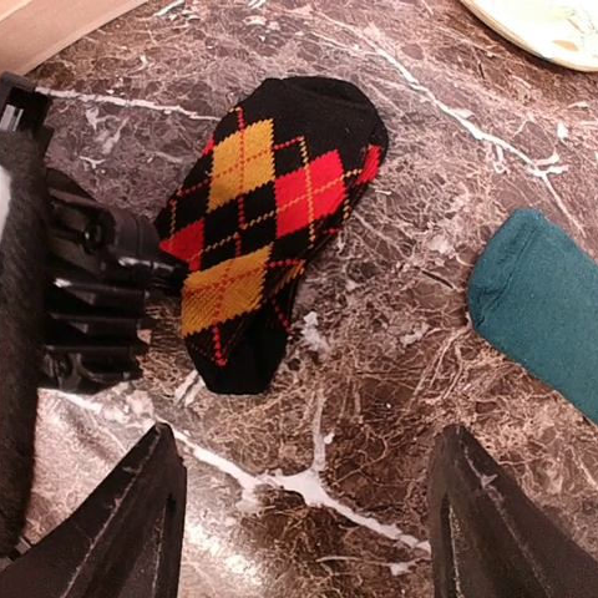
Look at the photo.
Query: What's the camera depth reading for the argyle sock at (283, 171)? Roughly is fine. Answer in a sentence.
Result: It's roughly 20 centimetres from the lens.
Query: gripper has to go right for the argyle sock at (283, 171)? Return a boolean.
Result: false
